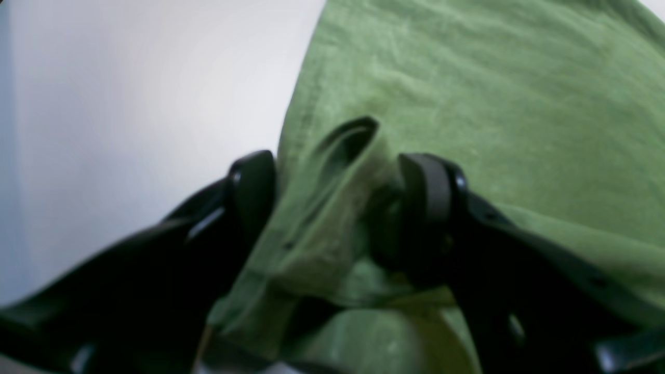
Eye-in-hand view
Work out how far the spot at column 454, row 188 is from the camera's viewpoint. [centimetres] Round it.
8 cm
